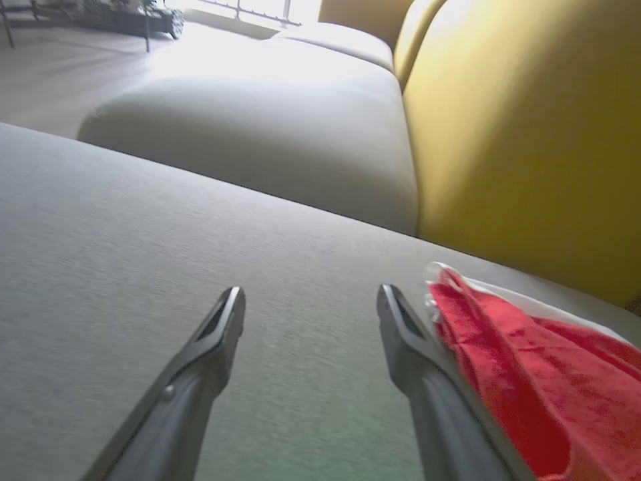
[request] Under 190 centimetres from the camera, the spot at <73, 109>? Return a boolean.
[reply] true
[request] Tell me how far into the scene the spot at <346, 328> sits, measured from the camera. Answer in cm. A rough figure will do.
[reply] 23 centimetres, roughly.
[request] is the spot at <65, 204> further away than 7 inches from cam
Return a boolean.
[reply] true
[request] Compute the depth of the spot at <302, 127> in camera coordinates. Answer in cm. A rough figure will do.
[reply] It's about 61 centimetres away.
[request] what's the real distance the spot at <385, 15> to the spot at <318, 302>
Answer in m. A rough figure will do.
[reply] ~2.66 metres
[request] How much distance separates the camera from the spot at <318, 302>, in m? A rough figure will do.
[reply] Around 0.25 metres.
